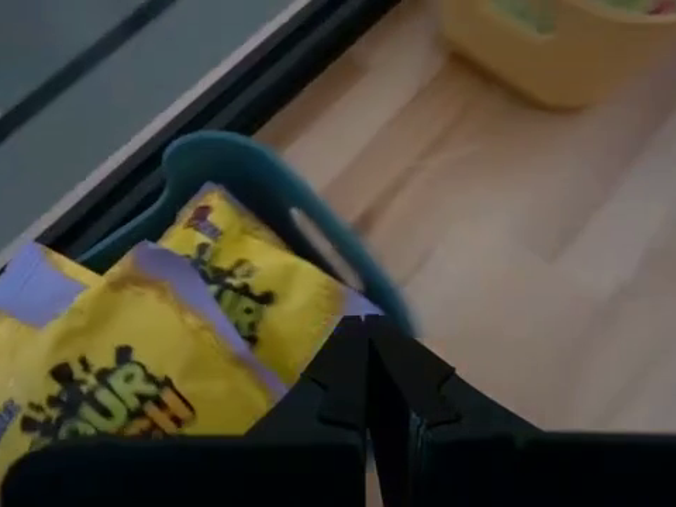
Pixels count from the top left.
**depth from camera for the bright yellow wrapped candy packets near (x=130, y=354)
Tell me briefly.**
11.1 cm or so.

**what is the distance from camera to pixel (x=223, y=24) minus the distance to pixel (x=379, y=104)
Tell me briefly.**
Pixel (x=223, y=24) sits 108.0 cm further back.

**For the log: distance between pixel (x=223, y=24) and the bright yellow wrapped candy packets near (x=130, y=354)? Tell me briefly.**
Around 139.0 cm.

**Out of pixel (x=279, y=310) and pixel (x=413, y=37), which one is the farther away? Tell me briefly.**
Pixel (x=413, y=37) sits farther back.

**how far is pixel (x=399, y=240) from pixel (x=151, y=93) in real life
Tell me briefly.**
I'd say 123.2 cm.

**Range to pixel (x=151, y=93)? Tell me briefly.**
About 121.3 cm from the camera.

